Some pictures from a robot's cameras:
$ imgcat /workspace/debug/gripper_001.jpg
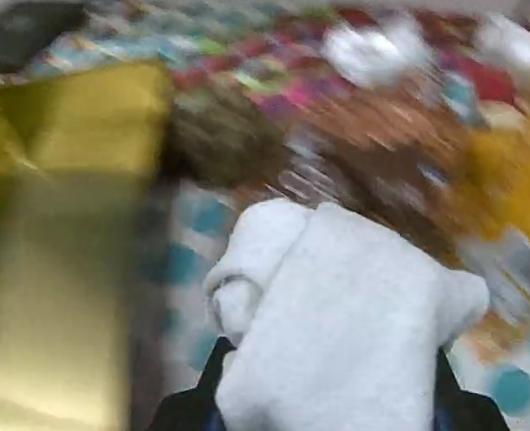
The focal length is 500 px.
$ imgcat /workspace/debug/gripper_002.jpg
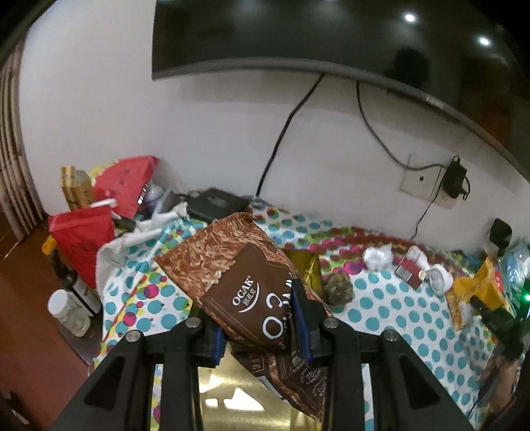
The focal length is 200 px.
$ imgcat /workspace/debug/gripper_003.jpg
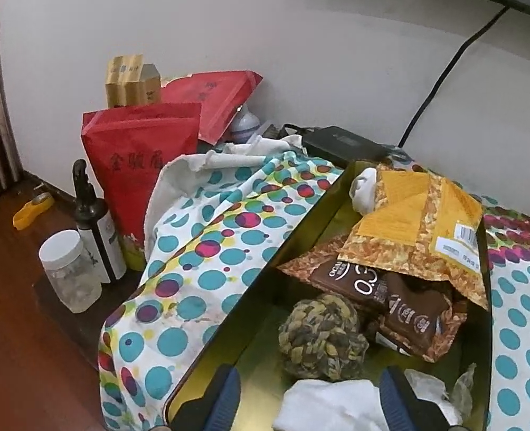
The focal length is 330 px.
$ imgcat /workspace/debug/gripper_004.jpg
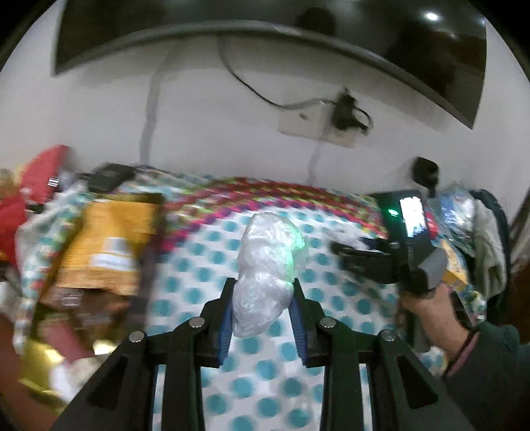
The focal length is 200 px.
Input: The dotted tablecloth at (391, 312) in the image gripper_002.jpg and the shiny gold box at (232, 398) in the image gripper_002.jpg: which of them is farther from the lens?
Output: the dotted tablecloth
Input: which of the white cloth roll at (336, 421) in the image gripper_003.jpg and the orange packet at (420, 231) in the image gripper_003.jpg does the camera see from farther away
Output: the orange packet
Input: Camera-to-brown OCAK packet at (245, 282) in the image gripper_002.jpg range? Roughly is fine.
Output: 10 cm
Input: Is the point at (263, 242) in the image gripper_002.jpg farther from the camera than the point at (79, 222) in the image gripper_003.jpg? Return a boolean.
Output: false
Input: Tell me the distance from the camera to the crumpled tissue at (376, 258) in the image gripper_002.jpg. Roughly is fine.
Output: 32 cm
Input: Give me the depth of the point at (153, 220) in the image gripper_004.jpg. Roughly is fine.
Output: 24 cm
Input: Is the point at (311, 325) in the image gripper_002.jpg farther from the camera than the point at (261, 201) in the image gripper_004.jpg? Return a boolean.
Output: false
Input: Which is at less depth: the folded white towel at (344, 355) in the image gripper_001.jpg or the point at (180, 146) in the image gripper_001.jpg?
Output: the folded white towel at (344, 355) in the image gripper_001.jpg
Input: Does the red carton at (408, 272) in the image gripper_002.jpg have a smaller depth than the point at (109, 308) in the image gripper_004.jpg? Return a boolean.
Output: false
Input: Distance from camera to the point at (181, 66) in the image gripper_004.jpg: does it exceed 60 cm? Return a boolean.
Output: false
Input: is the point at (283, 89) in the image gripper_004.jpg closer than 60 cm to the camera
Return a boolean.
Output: true
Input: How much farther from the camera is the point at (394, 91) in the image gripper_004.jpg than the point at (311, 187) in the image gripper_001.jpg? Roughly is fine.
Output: 5 cm
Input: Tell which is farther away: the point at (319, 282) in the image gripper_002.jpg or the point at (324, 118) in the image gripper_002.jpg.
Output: the point at (324, 118) in the image gripper_002.jpg
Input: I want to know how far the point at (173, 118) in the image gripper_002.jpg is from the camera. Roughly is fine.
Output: 40 cm
